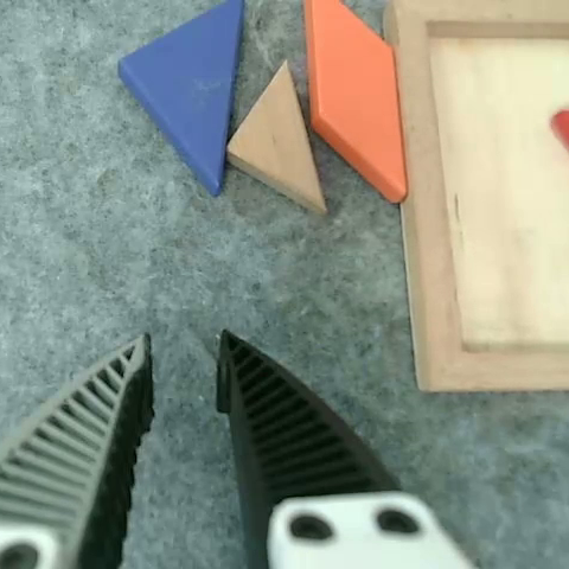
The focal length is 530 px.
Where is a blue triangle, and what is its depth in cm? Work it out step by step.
Position in the image: (187, 83)
Endpoints: (124, 84), (232, 98)
Size in pixels = √((232 - 124)² + (98 - 84)²) = 109 px
Actual size ≈ 3.2 cm
Distance from the camera = focal length × actual size / size in pixels = 530 × 3.2 / 109 = 15.6 cm
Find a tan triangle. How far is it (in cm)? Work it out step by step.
Position in the image: (280, 142)
Endpoints: (228, 156), (307, 136)
Size in pixels = √((307 - 228)² + (156 - 136)²) = 81 px
Actual size ≈ 2.4 cm
Distance from the camera = focal length × actual size / size in pixels = 530 × 2.4 / 81 = 15.7 cm
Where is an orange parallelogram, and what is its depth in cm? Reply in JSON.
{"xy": [353, 95], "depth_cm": 15.5}
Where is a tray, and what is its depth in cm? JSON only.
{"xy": [413, 237], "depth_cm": 15.5}
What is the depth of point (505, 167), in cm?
16.2
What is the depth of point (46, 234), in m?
0.157
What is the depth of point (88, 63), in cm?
16.9
